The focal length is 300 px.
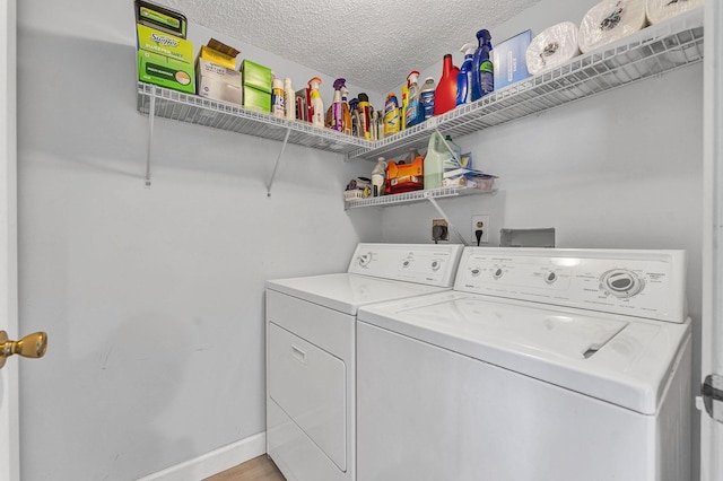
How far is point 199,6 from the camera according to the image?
149cm

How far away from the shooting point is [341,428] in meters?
1.12

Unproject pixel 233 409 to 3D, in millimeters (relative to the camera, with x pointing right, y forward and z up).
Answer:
(-711, 1683, -937)

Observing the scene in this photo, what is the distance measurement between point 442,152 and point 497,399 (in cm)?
130

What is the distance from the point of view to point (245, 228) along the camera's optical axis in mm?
1731

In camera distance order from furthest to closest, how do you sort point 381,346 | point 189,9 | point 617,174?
point 189,9 → point 617,174 → point 381,346

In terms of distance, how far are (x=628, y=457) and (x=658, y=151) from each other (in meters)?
1.14

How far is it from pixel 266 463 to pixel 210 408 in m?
0.45

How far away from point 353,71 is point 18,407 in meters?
2.35

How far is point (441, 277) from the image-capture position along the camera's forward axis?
1.51m

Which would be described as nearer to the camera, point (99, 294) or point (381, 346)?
point (381, 346)

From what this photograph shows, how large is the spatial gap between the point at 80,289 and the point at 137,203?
43cm

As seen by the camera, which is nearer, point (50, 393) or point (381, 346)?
point (381, 346)

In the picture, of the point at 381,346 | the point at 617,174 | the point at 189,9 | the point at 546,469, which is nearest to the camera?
the point at 546,469

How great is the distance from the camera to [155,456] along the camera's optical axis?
146cm

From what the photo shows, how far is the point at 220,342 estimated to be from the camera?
1.65 m

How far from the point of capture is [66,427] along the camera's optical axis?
128 cm

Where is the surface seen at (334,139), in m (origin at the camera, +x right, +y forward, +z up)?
(-0.16, 1.79, 0.60)

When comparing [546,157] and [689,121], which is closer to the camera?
[689,121]

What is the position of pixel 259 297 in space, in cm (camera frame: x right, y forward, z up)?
(-60, 177, -33)

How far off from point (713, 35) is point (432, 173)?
1.22 m

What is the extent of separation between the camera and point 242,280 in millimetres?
1720

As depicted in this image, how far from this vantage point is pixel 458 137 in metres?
1.81
